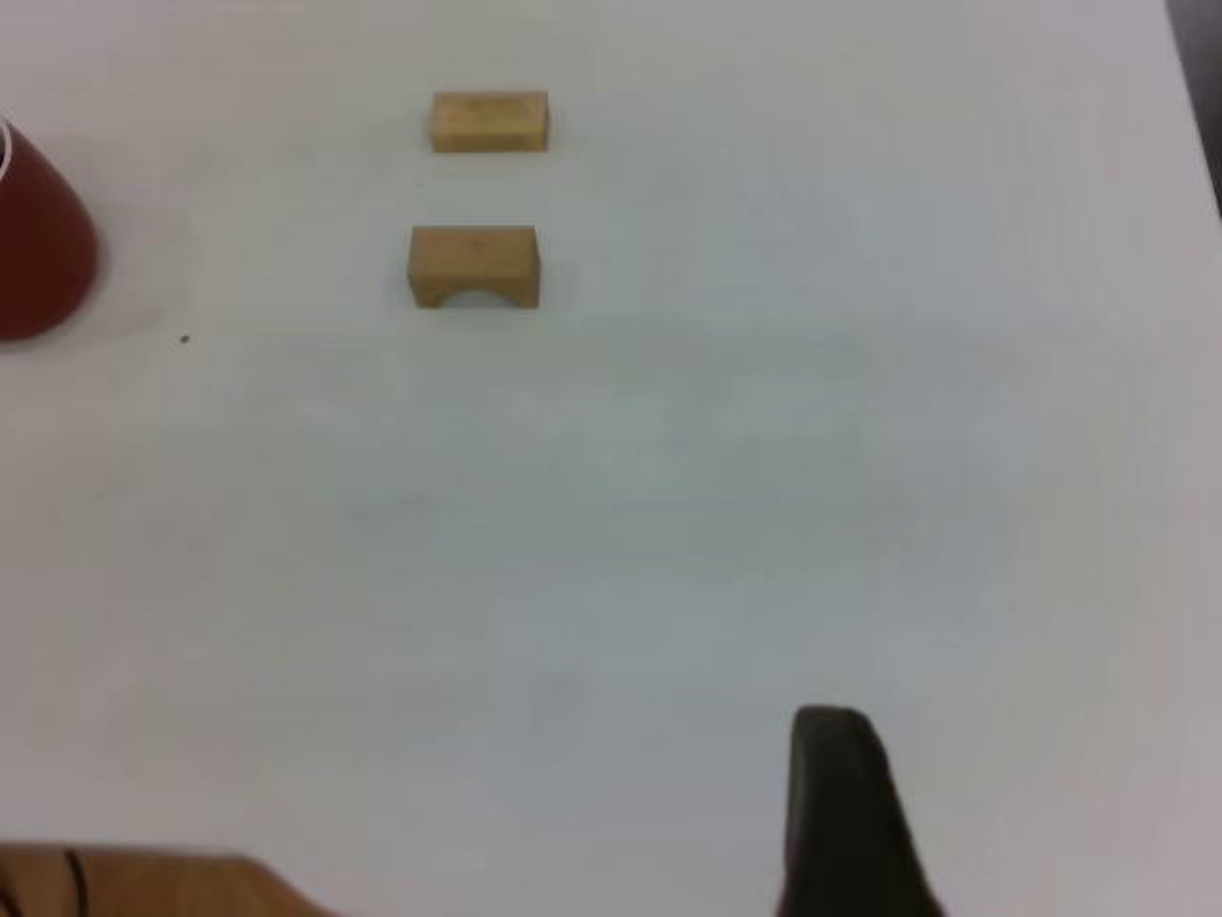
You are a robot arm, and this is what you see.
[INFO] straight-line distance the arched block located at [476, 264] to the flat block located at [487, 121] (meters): 0.106
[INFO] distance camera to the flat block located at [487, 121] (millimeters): 616
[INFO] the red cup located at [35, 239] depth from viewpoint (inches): 21.3
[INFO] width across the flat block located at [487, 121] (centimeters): 3.3
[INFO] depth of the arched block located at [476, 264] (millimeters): 554
